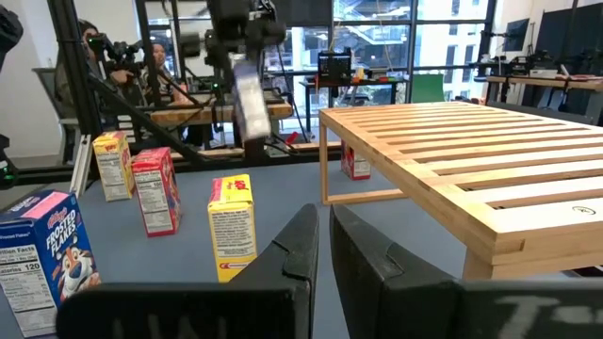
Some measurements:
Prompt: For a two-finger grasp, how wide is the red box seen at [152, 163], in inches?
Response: Approximately 2.2 inches.

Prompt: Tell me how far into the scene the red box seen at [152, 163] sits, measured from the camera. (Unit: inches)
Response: Approximately 17.1 inches.

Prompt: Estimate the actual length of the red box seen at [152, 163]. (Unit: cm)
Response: Approximately 13.1 centimeters.

